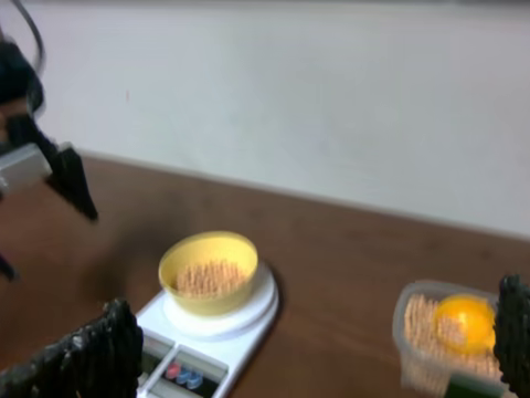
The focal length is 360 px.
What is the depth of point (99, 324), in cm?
7.8
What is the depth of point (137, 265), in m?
0.544
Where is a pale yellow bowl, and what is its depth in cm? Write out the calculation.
Position in the image: (210, 247)
Opposite edges: (159, 273), (254, 273)
Size in the image = 254 - 159 = 95 px
True size ≈ 11.6 cm
Depth = focal length × true size / size in the image = 360 × 11.6 / 95 = 44.0 cm
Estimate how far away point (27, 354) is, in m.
0.408
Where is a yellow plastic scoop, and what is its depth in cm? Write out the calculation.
Position in the image: (465, 315)
Opposite edges: (464, 294), (464, 353)
Size in the image = 353 - 294 = 59 px
True size ≈ 6.5 cm
Depth = focal length × true size / size in the image = 360 × 6.5 / 59 = 39.7 cm
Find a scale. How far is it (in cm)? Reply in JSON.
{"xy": [197, 347], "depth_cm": 40.0}
